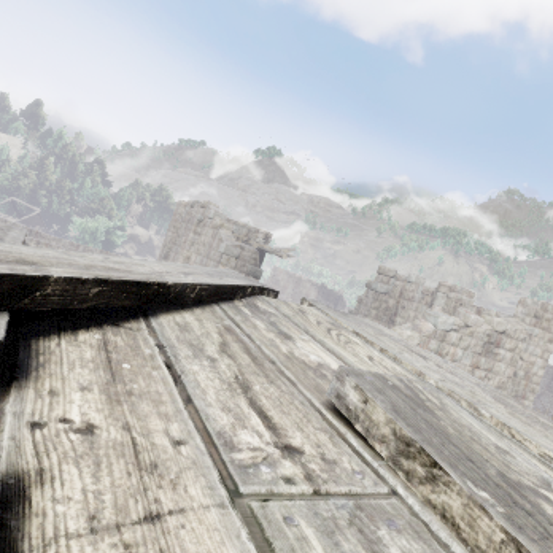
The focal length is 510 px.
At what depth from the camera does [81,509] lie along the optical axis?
1238 millimetres

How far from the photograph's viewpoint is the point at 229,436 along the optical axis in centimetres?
178

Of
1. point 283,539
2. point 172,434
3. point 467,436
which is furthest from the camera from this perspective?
point 467,436

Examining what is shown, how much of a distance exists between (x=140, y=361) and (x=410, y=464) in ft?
3.92

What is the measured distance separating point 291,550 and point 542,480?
103cm

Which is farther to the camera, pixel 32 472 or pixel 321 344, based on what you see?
pixel 321 344

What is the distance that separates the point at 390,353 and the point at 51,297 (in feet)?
7.78

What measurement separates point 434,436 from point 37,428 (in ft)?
4.20

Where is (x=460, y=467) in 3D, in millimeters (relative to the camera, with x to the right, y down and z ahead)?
(616, 649, 1600)

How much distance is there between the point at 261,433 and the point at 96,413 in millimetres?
551

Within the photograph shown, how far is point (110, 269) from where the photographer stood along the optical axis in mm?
2847

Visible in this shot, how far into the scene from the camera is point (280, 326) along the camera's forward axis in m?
3.65

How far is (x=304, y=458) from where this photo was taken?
176 cm

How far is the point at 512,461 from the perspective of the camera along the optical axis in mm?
1793

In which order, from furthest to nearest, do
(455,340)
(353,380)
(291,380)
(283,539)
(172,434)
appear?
(455,340) → (291,380) → (353,380) → (172,434) → (283,539)

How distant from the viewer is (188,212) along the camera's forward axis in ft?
101

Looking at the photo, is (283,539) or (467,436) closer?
(283,539)

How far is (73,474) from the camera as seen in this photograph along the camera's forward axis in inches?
53.6

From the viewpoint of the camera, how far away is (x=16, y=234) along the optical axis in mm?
4009

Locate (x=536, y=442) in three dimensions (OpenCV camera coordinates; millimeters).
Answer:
(1383, 898, 2486)

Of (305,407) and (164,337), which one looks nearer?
(305,407)

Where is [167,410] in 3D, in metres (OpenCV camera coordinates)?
(-0.36, 0.48, 1.85)

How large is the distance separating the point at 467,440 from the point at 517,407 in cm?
149
